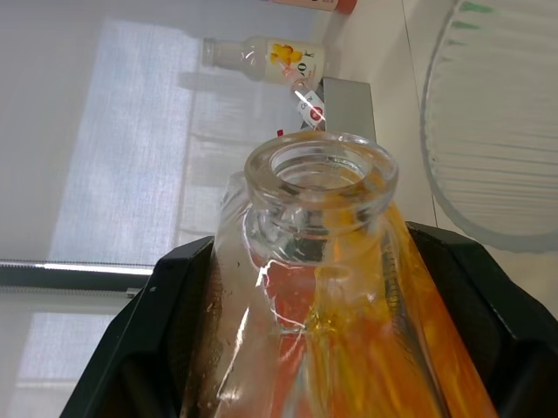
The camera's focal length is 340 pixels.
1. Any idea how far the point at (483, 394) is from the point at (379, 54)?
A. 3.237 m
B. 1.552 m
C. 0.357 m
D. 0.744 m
C
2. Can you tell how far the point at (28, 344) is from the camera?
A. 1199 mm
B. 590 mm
B
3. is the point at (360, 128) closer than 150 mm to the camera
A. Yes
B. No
B
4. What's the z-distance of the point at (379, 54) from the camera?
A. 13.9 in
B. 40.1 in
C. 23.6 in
A
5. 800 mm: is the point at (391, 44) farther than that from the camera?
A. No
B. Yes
A
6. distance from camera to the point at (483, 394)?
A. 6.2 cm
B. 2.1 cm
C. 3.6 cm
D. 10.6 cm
A
